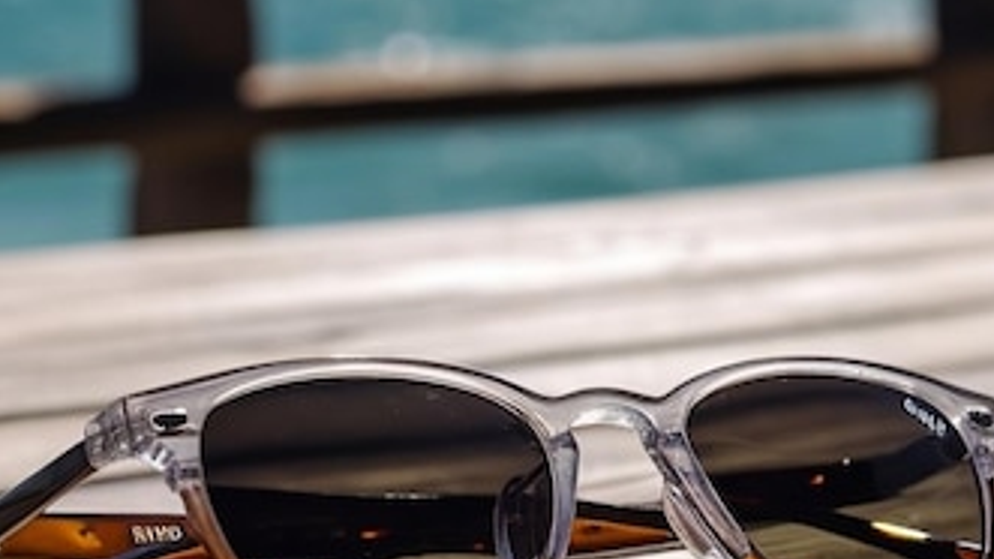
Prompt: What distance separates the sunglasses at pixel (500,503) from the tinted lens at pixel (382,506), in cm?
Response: 1.8

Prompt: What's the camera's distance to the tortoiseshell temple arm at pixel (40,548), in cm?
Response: 57.6

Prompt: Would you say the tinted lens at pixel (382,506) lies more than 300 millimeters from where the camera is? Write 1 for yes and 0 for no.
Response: 1

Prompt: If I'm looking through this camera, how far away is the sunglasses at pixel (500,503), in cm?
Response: 53.8

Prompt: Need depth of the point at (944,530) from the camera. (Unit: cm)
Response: 55.2

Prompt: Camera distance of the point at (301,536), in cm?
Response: 52.3

